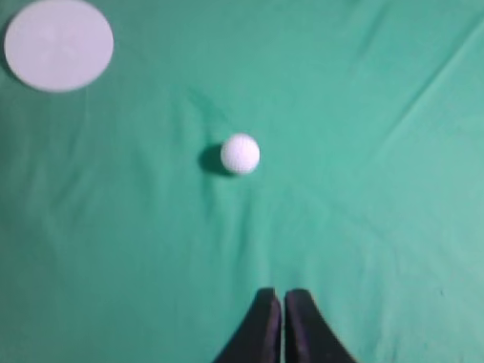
Ignore everything else; how wide is the ball at (239, 150)? No need to be exact.
Answer:
Approximately 4 cm.
If you measured straight from the round white plate at (58, 40) to the ball at (239, 150) with a ruler, what would you get? No need to be exact.
Answer:
Roughly 27 cm.
